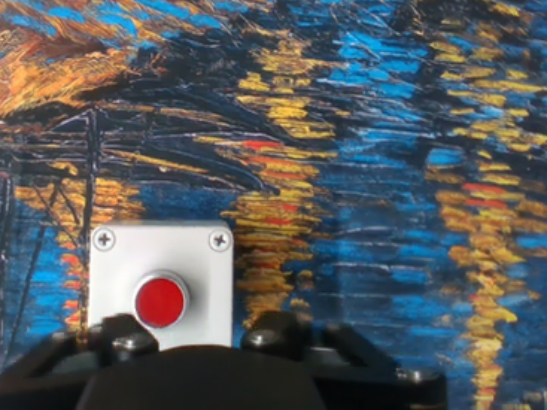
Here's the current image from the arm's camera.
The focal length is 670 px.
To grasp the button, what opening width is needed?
23 mm
